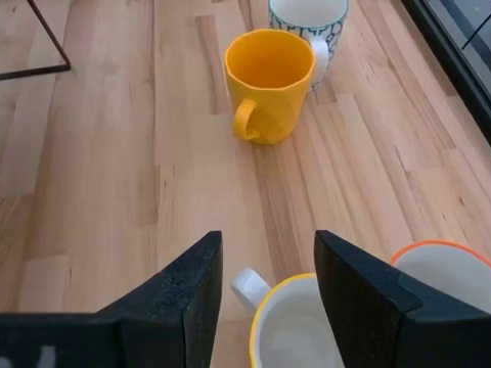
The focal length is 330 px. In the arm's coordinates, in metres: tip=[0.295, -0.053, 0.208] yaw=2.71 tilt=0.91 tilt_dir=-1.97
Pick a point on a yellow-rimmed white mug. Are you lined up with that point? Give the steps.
Yellow-rimmed white mug: at (292, 341)
Going straight down, the gripper lands at: (267, 310)
Gap right in the image ≈ 0.020 m
Gap up in the image ≈ -0.012 m
Image right, in the arm's axes = (cos(yaw), sin(yaw)) = (cos(2.71), sin(2.71)) = (-0.908, 0.418)
Image up, in the arm's axes = (-sin(yaw), cos(yaw)) = (-0.418, -0.908)
Move = gap right × image right + gap up × image up = 0.020 × (-0.908, 0.418) + (-0.012) × (-0.418, -0.908) = (-0.013, 0.019) m
Target = tip + move = (0.295, -0.053) + (-0.013, 0.019) = (0.282, -0.034) m
Length of the move = √((-0.013)² + 0.019²) = 0.023 m
Lined up (within 0.02 m)? 0.023 ≥ 0.02, so no
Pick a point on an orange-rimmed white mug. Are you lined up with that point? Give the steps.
Orange-rimmed white mug: at (438, 261)
Going straight down, the gripper lands at: (267, 310)
Gap right in the image ≈ 0.119 m
Gap up in the image ≈ 0.033 m
Image right, in the arm's axes = (cos(yaw), sin(yaw)) = (cos(2.71), sin(2.71)) = (-0.908, 0.418)
Image up, in the arm's axes = (-sin(yaw), cos(yaw)) = (-0.418, -0.908)
Move = gap right × image right + gap up × image up = 0.119 × (-0.908, 0.418) + 0.033 × (-0.418, -0.908) = (-0.122, 0.020) m
Target = tip + move = (0.295, -0.053) + (-0.122, 0.020) = (0.173, -0.033) m
Length of the move = √((-0.122)² + 0.020²) = 0.124 m
Lined up (within 0.02 m)? 0.124 ≥ 0.02, so no
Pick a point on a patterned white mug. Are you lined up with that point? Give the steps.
Patterned white mug: at (312, 18)
Going straight down, the gripper lands at: (267, 310)
Gap right in the image ≈ 0.055 m
Gap up in the image ≈ 0.289 m
Image right, in the arm's axes = (cos(yaw), sin(yaw)) = (cos(2.71), sin(2.71)) = (-0.908, 0.418)
Image up, in the arm's axes = (-sin(yaw), cos(yaw)) = (-0.418, -0.908)
Move = gap right × image right + gap up × image up = 0.055 × (-0.908, 0.418) + 0.289 × (-0.418, -0.908) = (-0.171, -0.239) m
Target = tip + move = (0.295, -0.053) + (-0.171, -0.239) = (0.124, -0.292) m
Length of the move = √((-0.171)² + (-0.239)²) = 0.294 m
Lined up (within 0.02 m)? 0.294 ≥ 0.02, so no
